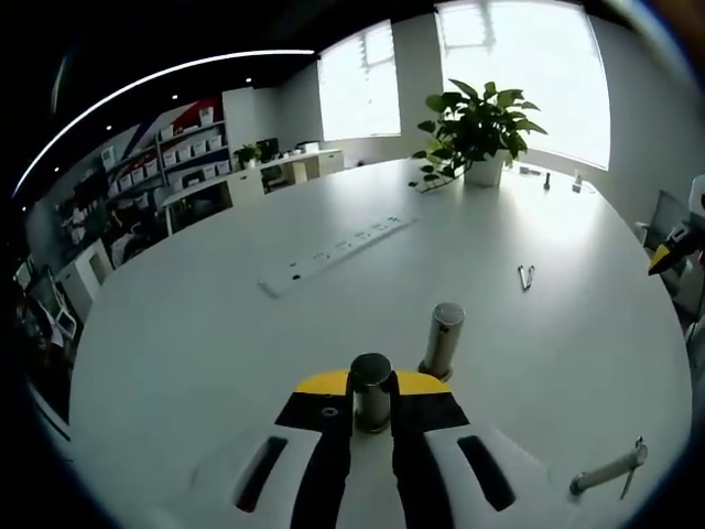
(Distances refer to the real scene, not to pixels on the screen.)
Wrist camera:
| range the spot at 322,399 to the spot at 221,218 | 0.69 m |
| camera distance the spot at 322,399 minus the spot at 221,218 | -0.51 m |
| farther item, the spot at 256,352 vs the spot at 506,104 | the spot at 506,104 |
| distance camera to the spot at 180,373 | 0.16 m |
